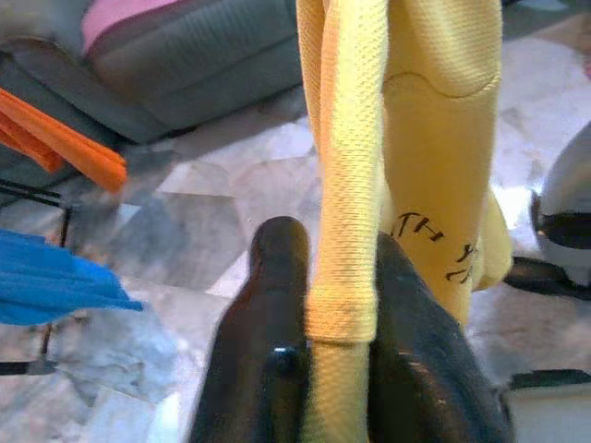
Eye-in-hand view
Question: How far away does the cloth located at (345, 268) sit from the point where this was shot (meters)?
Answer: I'd estimate 0.059 meters.

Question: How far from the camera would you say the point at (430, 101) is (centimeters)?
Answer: I'd estimate 11.2 centimeters.

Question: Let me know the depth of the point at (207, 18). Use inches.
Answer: The point at (207, 18) sits about 35.7 inches away.

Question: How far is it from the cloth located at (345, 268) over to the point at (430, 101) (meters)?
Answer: It comes to 0.075 meters.

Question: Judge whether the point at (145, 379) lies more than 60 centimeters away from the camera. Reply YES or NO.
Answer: YES

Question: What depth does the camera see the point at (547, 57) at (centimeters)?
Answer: Approximately 98.9 centimeters.

